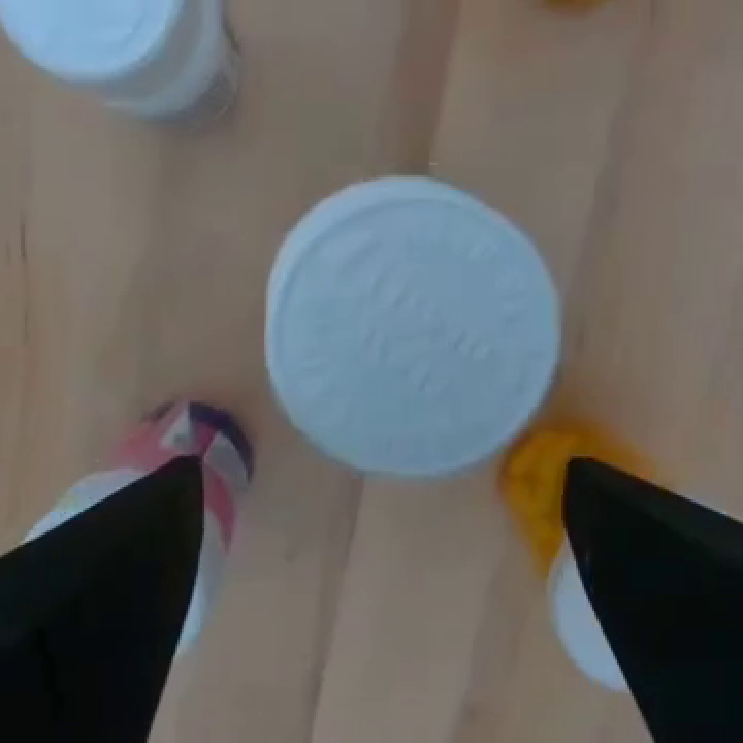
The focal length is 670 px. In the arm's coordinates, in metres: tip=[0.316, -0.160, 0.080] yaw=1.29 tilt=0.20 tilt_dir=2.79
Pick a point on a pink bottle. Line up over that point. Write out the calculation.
Pink bottle: pixel (192, 438)
Going straight down, the gripper lands at: (395, 491)
Error right in the picture ≈ -0.047 m
Error up in the picture ≈ -0.006 m, ignoring height (the point only appears above the landing spot because of the viewpoint)
Picture right, in the arm's axes = (cos(yaw), sin(yaw)) = (cos(1.29), sin(1.29)) = (0.277, 0.961)
Picture up, in the arm's axes = (-sin(yaw), cos(yaw)) = (-0.961, 0.277)
Move = error right × picture right + error up × picture up = -0.047 × (0.277, 0.961) + (-0.006) × (-0.961, 0.277) = (-0.007, -0.047) m
Target = tip + move = (0.316, -0.160) + (-0.007, -0.047) = (0.309, -0.207) m
Length of the move = √((-0.007)² + (-0.047)²) = 0.048 m
Lined up to begin with (within 0.02 m)? 0.048 ≥ 0.02, so no
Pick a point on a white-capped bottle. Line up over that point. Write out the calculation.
White-capped bottle: pixel (415, 327)
Going straight down, the gripper lands at: (395, 491)
Error right in the picture ≈ 0.002 m
Error up in the picture ≈ 0.028 m
Picture right, in the arm's axes = (cos(yaw), sin(yaw)) = (cos(1.29), sin(1.29)) = (0.277, 0.961)
Picture up, in the arm's axes = (-sin(yaw), cos(yaw)) = (-0.961, 0.277)
Move = error right × picture right + error up × picture up = 0.002 × (0.277, 0.961) + 0.028 × (-0.961, 0.277) = (-0.026, 0.010) m
Target = tip + move = (0.316, -0.160) + (-0.026, 0.010) = (0.290, -0.150) m
Length of the move = √((-0.026)² + 0.010²) = 0.028 m
Lined up to begin with (within 0.02 m)? 0.028 ≥ 0.02, so no
